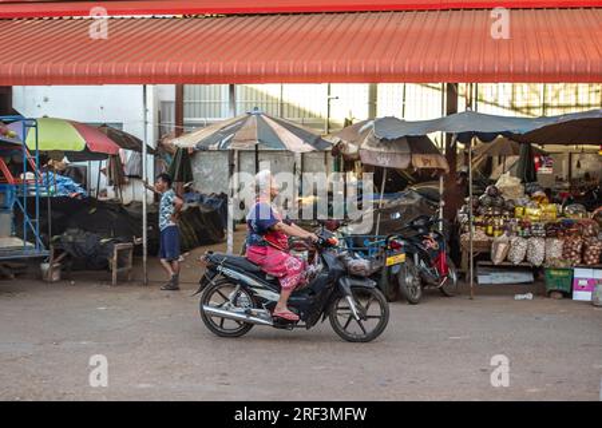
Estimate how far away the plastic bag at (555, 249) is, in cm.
1219.5
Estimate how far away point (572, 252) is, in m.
12.062
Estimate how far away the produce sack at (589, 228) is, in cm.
1223.4
